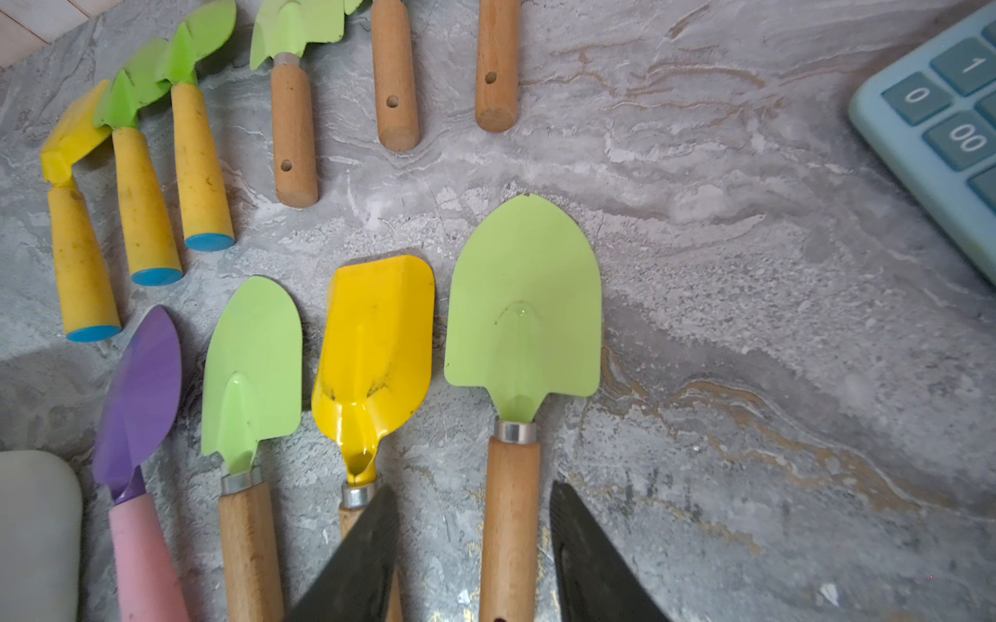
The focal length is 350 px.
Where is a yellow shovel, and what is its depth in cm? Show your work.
Pixel: (375, 366)
Edges: (314, 386), (421, 403)
Apparent span = √((421 − 314)² + (403 − 386)²) = 108 px
Real span ≈ 5.4 cm
Depth = focal length × real span / apparent span = 350 × 5.4 / 108 = 17.5 cm
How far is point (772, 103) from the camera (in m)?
0.16
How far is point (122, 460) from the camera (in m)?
0.19
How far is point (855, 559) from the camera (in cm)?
13.0
